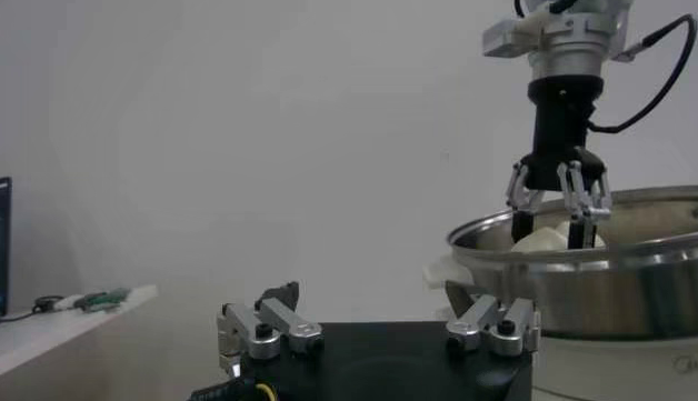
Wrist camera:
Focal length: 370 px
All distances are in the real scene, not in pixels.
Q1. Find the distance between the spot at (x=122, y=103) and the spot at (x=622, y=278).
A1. The 3D distance between the spot at (x=122, y=103) and the spot at (x=622, y=278) comes to 33.4 in.

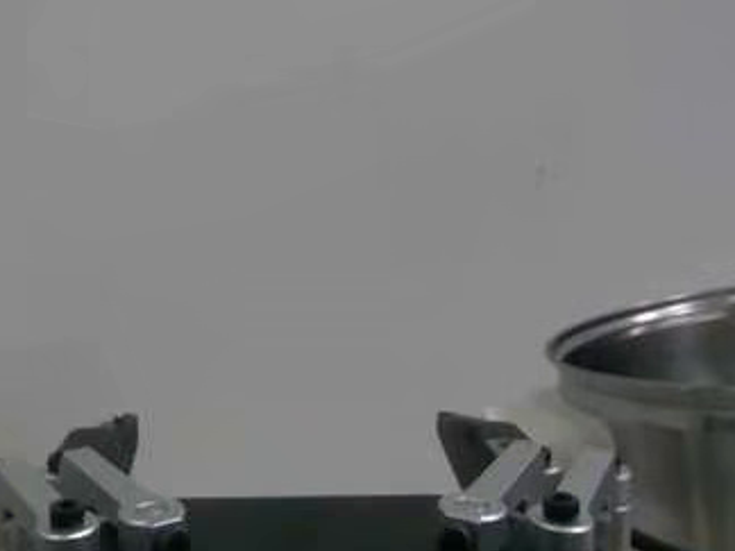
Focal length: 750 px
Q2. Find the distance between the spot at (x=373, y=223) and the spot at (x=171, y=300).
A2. The 3D distance between the spot at (x=373, y=223) and the spot at (x=171, y=300) comes to 7.9 in.

